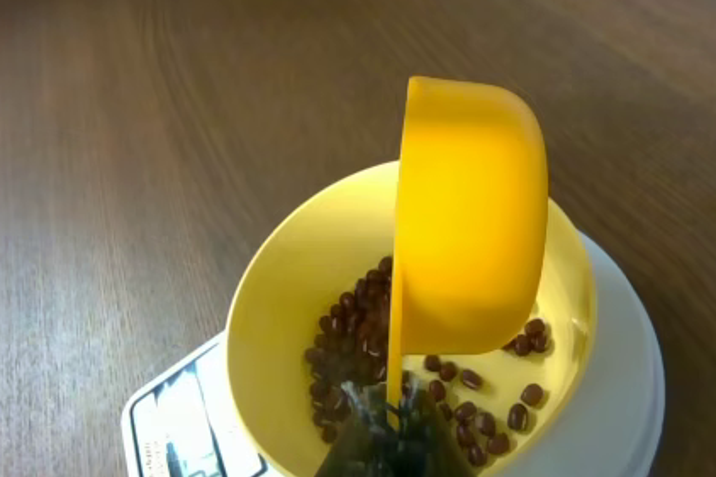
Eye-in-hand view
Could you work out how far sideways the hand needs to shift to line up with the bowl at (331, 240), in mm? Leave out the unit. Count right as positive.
-29
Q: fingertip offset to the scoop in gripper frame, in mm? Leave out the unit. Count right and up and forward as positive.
+12, +28, +19
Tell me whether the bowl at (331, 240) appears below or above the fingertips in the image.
above
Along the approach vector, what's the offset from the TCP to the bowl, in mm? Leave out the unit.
121
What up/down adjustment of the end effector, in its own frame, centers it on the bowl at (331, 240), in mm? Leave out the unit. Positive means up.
-28
